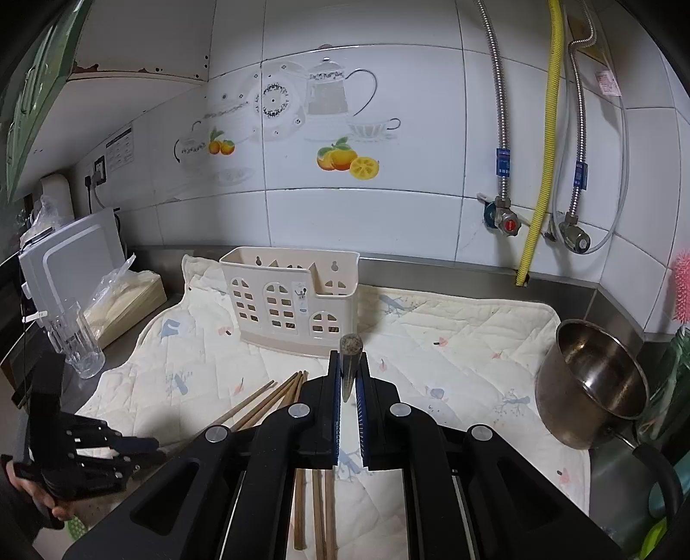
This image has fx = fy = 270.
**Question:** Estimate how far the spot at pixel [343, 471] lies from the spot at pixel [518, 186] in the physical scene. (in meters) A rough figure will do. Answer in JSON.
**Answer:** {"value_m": 0.45}

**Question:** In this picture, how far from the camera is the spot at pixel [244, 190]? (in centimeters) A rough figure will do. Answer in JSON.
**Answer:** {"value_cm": 44}

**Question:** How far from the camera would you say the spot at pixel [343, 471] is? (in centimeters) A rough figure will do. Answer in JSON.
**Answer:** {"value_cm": 22}

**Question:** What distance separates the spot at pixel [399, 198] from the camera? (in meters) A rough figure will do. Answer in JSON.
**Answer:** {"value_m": 0.38}

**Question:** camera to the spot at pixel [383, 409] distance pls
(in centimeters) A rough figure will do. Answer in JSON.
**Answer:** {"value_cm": 8}

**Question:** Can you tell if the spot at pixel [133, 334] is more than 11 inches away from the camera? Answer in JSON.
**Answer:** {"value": true}

